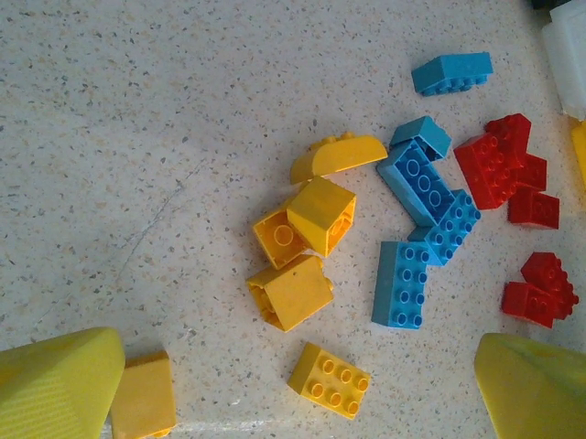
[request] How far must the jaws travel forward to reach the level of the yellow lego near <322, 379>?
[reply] 9.1 cm.
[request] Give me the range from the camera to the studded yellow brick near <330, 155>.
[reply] 22.8 cm.
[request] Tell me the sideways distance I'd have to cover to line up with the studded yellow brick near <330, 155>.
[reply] Right: 2.0 cm.
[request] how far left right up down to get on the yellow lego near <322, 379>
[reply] Right: 1.6 cm, down: 12.5 cm.
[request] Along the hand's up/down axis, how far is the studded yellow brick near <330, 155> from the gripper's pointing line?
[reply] Up: 0.5 cm.
